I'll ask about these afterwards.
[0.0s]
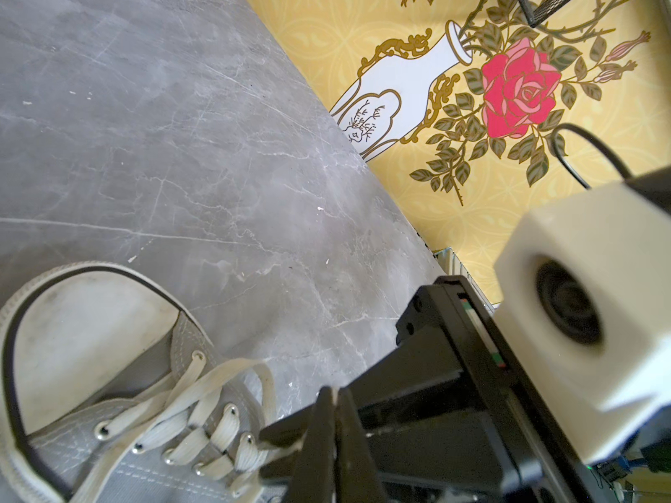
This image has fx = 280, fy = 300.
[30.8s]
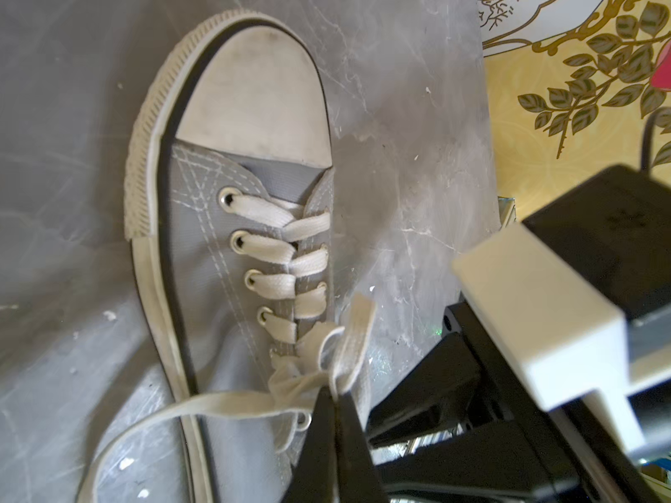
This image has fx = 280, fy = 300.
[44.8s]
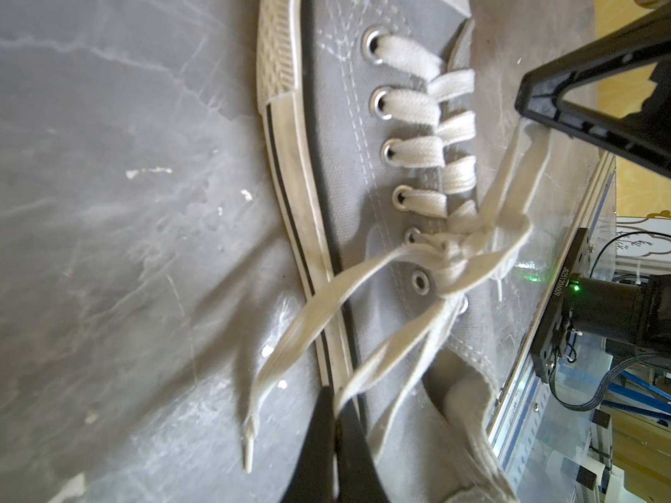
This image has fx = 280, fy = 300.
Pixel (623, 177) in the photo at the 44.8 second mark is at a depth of 0.517 m.
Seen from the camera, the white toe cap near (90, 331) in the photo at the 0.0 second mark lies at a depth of 0.127 m.
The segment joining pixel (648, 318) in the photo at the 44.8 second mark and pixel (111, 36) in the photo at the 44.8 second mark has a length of 0.468 m.
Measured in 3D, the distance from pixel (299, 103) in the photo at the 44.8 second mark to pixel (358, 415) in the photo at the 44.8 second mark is 0.113 m.
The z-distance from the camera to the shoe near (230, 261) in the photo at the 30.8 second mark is 0.111 m.
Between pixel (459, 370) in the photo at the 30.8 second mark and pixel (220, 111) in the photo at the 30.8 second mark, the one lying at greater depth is pixel (459, 370) in the photo at the 30.8 second mark.
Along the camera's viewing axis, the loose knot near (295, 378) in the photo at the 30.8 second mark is 0.097 m out.
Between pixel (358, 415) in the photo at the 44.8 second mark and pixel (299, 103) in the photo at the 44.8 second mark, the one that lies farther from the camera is pixel (358, 415) in the photo at the 44.8 second mark.
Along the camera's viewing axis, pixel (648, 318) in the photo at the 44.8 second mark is 0.303 m out.
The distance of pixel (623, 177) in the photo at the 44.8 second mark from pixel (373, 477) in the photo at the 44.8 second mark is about 0.708 m.
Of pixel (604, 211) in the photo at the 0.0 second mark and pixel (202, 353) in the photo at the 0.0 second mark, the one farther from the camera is pixel (202, 353) in the photo at the 0.0 second mark.
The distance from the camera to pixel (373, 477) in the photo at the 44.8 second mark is 0.063 m.
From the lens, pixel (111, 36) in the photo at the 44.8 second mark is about 0.075 m away.
